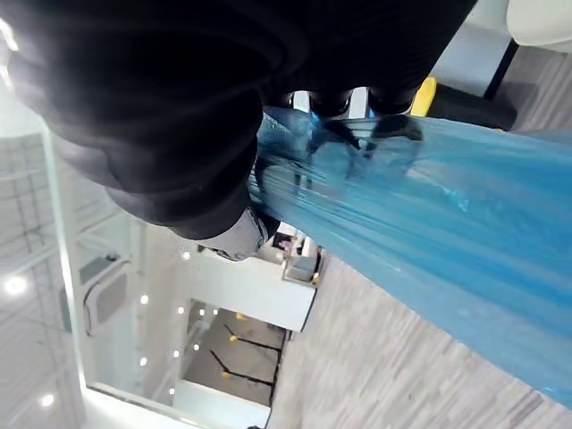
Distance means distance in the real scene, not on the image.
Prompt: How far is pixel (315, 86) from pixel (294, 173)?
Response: 2.6 cm

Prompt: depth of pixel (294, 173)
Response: 8.7 cm

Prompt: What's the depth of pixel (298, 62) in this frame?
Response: 5.5 cm

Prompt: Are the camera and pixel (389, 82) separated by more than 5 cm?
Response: Yes

